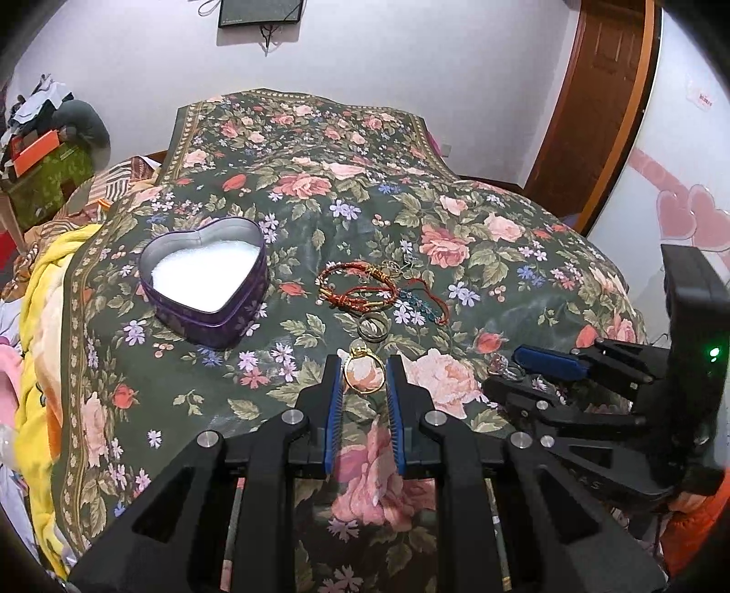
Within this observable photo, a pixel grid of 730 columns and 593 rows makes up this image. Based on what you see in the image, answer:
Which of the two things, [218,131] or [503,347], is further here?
[218,131]

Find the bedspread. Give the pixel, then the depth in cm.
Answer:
(319,219), 24.8 cm

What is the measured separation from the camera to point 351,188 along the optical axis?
28.1 cm

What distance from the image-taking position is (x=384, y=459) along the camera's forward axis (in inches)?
5.13

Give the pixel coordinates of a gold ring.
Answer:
(363, 373)

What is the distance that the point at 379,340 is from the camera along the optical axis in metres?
0.188

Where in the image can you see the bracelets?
(360, 287)

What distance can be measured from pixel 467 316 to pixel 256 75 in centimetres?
152.4

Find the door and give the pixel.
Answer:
(588,100)

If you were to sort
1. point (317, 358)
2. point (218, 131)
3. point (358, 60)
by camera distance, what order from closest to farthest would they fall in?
point (317, 358)
point (218, 131)
point (358, 60)

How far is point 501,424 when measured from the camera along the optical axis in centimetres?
14.6

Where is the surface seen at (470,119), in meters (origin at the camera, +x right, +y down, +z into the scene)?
(0.699, -1.172, 1.526)

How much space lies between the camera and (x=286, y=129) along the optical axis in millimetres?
597

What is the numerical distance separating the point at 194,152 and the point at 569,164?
214.6 centimetres

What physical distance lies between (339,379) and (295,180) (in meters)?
0.243

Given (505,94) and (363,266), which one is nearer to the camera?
(363,266)

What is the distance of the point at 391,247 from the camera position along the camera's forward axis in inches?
10.09

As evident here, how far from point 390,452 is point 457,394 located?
0.198ft

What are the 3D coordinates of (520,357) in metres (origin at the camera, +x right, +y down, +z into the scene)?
(0.113, 0.046, 0.179)

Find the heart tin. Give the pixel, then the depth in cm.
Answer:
[205, 281], 16.8 cm

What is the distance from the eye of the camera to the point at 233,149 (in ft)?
1.644

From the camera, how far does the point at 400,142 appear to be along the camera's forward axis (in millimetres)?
724
